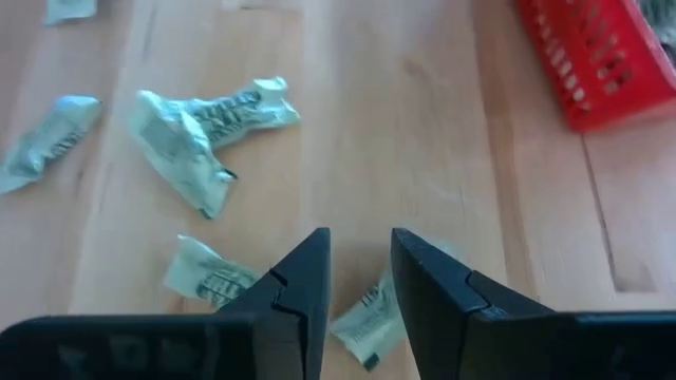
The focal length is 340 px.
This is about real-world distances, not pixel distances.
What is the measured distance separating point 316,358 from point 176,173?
0.333 feet

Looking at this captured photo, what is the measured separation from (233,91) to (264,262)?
0.082m

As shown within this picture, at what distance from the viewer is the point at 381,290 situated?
0.129 meters

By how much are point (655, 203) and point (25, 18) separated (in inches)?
12.37

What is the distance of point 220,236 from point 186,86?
0.076 meters

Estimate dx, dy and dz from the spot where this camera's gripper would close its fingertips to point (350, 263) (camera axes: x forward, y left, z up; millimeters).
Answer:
(32, 5, -12)

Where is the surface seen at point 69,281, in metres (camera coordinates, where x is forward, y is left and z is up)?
(0.137, 0.107, -0.038)

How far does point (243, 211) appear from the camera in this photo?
14.7 centimetres

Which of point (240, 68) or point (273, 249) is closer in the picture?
point (273, 249)

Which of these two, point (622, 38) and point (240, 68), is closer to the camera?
point (622, 38)

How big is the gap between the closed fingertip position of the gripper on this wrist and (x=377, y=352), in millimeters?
44

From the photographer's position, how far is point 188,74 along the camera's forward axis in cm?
16.7

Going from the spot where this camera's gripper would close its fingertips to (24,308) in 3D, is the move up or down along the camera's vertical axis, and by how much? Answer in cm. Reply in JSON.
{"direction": "down", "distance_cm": 2.9}

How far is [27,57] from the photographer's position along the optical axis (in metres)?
0.168

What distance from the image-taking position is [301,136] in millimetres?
157

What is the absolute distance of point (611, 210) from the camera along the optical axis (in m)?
0.148

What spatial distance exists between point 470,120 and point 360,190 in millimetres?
62

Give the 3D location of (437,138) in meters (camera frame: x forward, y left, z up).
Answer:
(0.158, -0.047, 0.023)

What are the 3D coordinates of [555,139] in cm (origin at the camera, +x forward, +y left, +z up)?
(15.8, -10.1, 2.2)

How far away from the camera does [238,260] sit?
14.1 cm

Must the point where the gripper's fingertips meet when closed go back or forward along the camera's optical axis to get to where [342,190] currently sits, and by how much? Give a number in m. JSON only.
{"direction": "forward", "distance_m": 0.041}

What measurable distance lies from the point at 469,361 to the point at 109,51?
0.660 feet

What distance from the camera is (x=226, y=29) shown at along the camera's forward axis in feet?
0.574

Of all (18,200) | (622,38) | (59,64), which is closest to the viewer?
(622,38)

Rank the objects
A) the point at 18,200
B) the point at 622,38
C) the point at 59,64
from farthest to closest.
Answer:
the point at 59,64 > the point at 18,200 > the point at 622,38

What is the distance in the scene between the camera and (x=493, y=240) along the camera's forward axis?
144 mm

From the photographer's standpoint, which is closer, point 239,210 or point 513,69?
point 239,210
